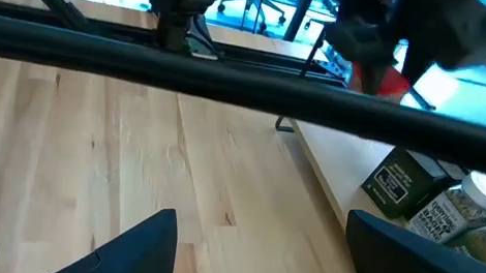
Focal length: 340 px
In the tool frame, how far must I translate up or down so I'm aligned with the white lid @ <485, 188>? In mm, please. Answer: Go 79 mm down.
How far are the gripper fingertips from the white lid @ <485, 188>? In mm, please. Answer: About 322 mm from the white lid @ <485, 188>.
